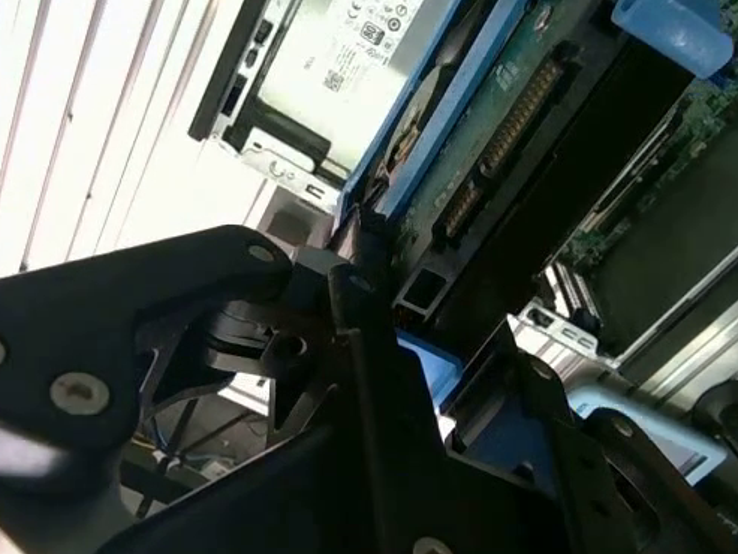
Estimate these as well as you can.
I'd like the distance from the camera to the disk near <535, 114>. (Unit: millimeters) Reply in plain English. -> That's 111 mm.
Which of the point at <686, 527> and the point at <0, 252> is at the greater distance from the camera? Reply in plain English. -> My answer is the point at <0, 252>.
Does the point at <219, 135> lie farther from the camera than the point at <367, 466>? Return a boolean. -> True
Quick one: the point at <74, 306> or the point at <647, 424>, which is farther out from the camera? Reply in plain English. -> The point at <647, 424> is more distant.
